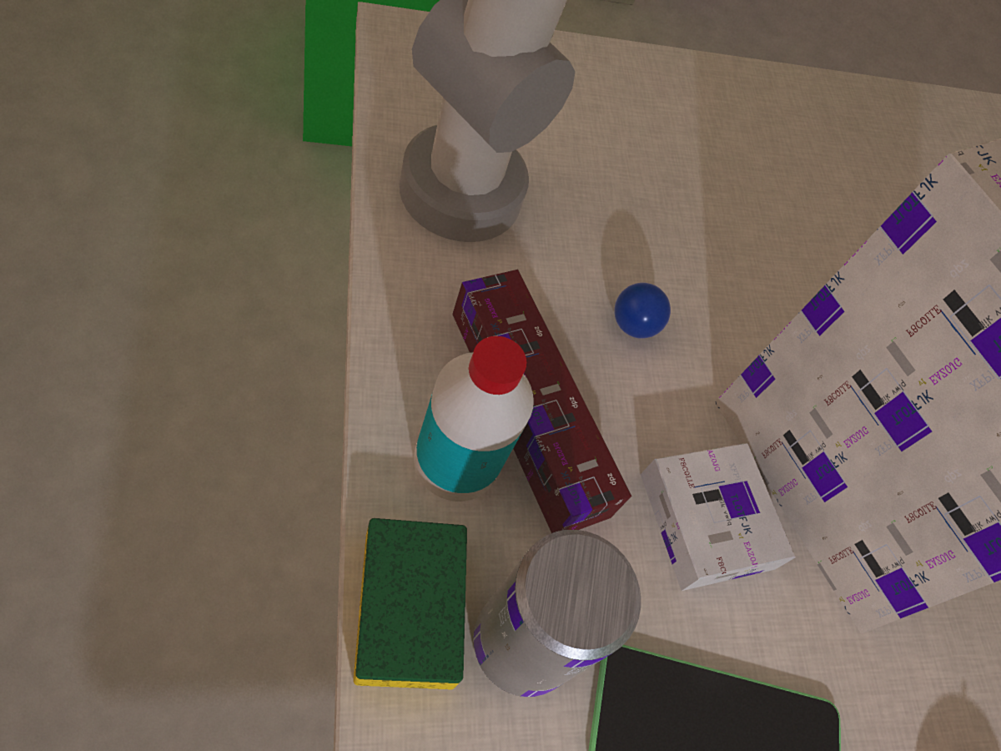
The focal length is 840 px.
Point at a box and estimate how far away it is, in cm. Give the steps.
Position in the image: (716, 516)
Edge pixels: (695, 452), (739, 577)
Size in the image = √((739 - 695)² + (577 - 452)²) = 133 px
Actual size ≈ 8.8 cm
Distance from the camera = focal length × actual size / size in the image = 840 × 8.8 / 133 = 55.6 cm
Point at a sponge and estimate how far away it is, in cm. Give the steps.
Position in the image: (412, 605)
Edge pixels: (407, 686), (420, 522)
Size in the image = √((420 - 407)² + (686 - 522)²) = 165 px
Actual size ≈ 9.6 cm
Distance from the camera = focal length × actual size / size in the image = 840 × 9.6 / 165 = 48.9 cm
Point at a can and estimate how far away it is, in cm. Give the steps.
Position in the image: (557, 613)
Edge pixels: (506, 577), (607, 656)
Size in the image = √((607 - 506)² + (656 - 577)²) = 128 px
Actual size ≈ 6.3 cm
Distance from the camera = focal length × actual size / size in the image = 840 × 6.3 / 128 = 41.3 cm
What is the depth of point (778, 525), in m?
0.57
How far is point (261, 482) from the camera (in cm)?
132.9
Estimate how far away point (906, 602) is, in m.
0.53
